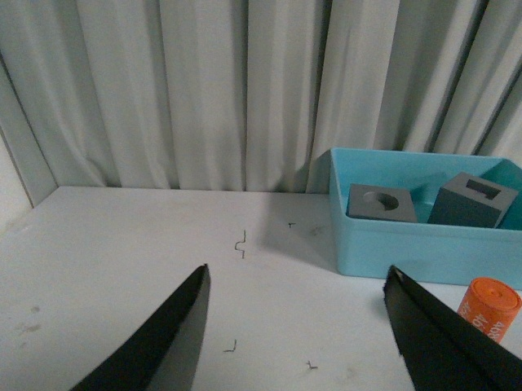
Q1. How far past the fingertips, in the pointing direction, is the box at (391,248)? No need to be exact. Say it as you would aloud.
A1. Twenty-six centimetres.

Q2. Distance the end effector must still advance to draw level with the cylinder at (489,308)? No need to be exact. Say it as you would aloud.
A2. Fifteen centimetres.

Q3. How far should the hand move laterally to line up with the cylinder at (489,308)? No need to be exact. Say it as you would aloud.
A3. Right by twenty-two centimetres.

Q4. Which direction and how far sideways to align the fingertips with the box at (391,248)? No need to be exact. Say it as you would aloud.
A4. Right by sixteen centimetres.

